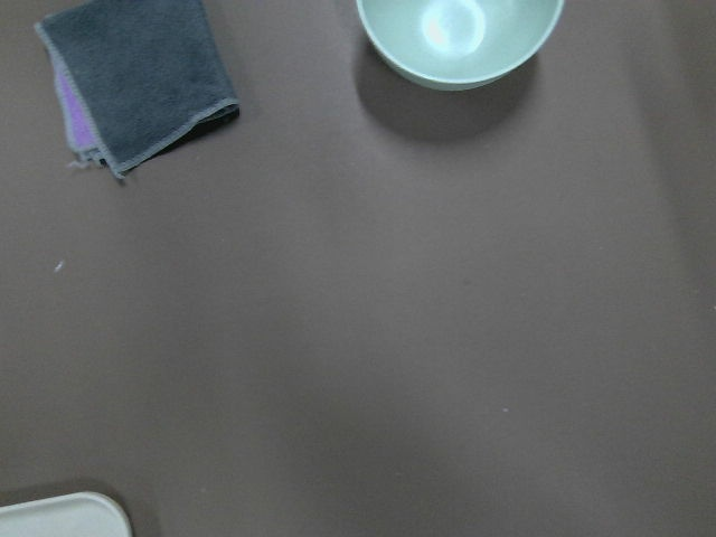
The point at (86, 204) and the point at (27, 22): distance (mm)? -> Approximately 153 mm.
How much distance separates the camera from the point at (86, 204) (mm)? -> Its depth is about 390 mm.
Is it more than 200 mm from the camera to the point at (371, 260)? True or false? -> True.
